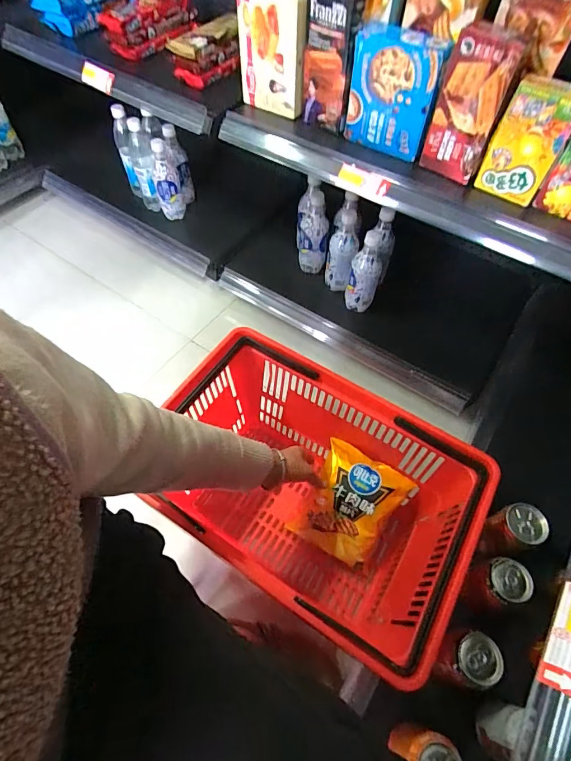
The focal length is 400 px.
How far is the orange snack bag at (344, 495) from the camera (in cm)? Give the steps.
Opposite edges: (383, 463), (330, 556)
True size ≈ 19.1 cm
Size in the image = sqrt((383 - 330)^2 + (556 - 463)^2) = 107 px
Distance from the camera = focal length * true size / size in the image = 400 * 19.1 / 107 = 71.4 cm
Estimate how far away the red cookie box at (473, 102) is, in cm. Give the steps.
Opposite edges: (501, 28), (436, 174)
True size ≈ 25.0 cm
Size in the image = sqrt((501 - 436)^2 + (174 - 28)^2) = 160 px
Distance from the camera = focal length * true size / size in the image = 400 * 25.0 / 160 = 62.5 cm
